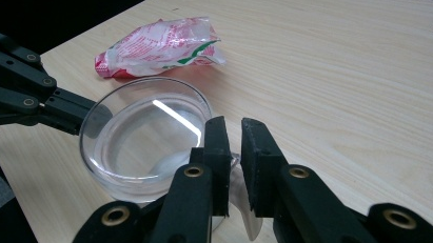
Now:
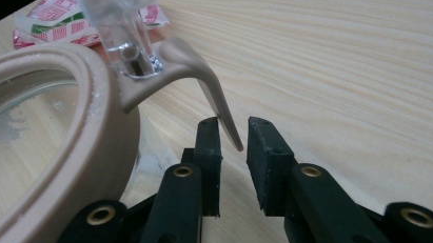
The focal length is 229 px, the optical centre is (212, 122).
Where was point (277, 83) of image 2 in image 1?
[305, 106]
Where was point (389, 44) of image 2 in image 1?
[372, 86]
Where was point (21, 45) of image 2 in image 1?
[107, 72]
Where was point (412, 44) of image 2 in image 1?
[386, 87]
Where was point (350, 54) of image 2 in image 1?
[349, 90]
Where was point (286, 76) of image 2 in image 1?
[310, 102]
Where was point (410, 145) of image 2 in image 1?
[387, 145]
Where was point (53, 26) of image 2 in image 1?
[140, 58]
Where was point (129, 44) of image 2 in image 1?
moved
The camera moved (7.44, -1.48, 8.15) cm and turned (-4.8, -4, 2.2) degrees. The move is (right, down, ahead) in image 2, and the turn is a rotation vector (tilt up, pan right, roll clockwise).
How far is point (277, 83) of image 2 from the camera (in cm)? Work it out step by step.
Match in image 1: (305, 106)
Lens distortion: small
With the camera's turn undone = (305, 106) rotated by (4.8, 4, -2.2) degrees = (324, 82)
Parallax in x = 324 - 277 = 47 px
Pixels from centre = 324 - 212 = 112 px
Depth = (focal length × move right - pixels from centre × move ahead) / parallax = (229 × 7.44 - 112 × 8.15) / 47 = (1703.76 - 912.8) / 47 = 790.96 / 47 = 16.8 cm
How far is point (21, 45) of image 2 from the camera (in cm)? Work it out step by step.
Match in image 1: (107, 72)
Lens distortion: small
With the camera's turn undone = (107, 72) rotated by (4.8, 4, -2.2) degrees = (122, 57)
Parallax in x = 122 - 21 = 101 px
Pixels from centre = 122 - 212 = -90 px
Depth = (focal length × move right - pixels from centre × move ahead) / parallax = (229 × 7.44 - (-90) × 8.15) / 101 = (1703.76 - (-733.5)) / 101 = 2437.26 / 101 = 24.1 cm
